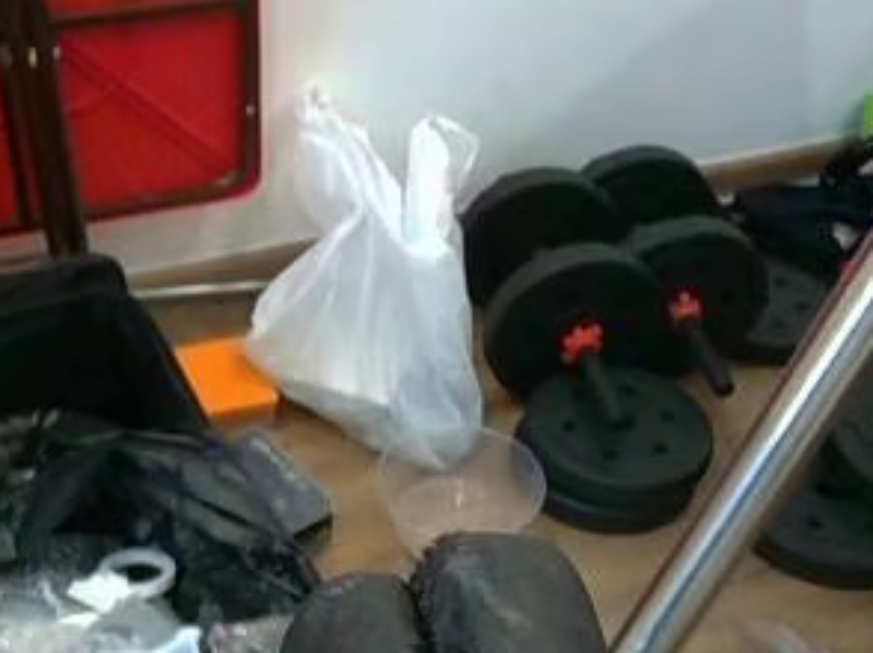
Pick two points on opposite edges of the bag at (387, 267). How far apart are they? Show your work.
Real size: about 34.3 cm
Endpoints: (353, 431), (418, 123)
Apparent size = sqrt((418 - 353)^2 + (431 - 123)^2) = 315 px
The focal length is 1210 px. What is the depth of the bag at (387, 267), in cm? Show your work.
Depth = focal length * real size / apparent size = 1210 * 34.3 / 315 = 131.8 cm
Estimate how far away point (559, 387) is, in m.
1.342
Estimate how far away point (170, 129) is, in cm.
129.4
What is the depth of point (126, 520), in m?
1.039
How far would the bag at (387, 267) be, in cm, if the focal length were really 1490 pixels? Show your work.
Depth = focal length * real size / apparent size = 1490 * 34.3 / 315 = 162.2 cm
